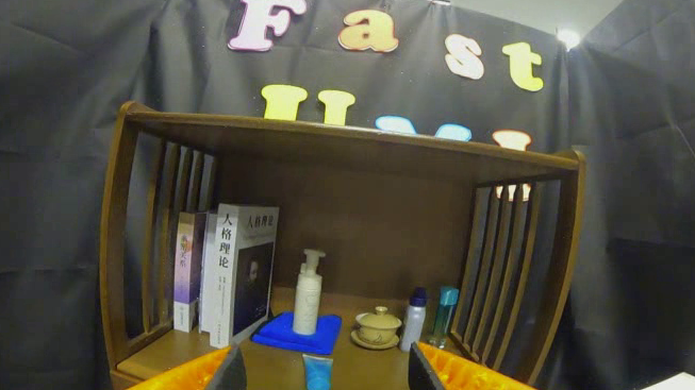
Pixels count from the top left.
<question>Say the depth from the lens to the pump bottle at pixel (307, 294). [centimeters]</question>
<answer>The pump bottle at pixel (307, 294) sits about 57.5 cm away.</answer>
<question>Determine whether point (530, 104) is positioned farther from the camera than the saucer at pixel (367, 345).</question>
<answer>yes</answer>
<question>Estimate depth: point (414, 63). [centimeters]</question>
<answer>Roughly 125.8 cm from the viewpoint.</answer>
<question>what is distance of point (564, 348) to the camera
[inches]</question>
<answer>Maybe 37.0 in.</answer>
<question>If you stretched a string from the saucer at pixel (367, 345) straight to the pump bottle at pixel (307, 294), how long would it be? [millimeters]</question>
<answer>149 mm or so.</answer>
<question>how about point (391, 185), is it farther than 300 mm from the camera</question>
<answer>yes</answer>
